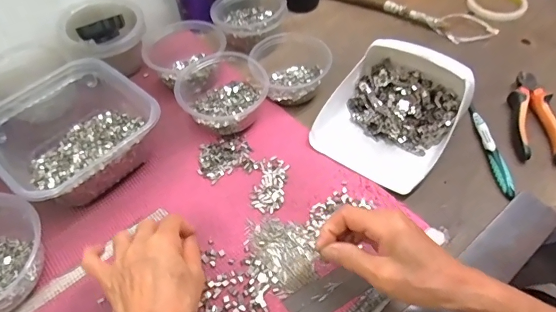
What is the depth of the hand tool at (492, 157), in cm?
50.6
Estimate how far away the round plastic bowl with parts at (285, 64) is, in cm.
57.7
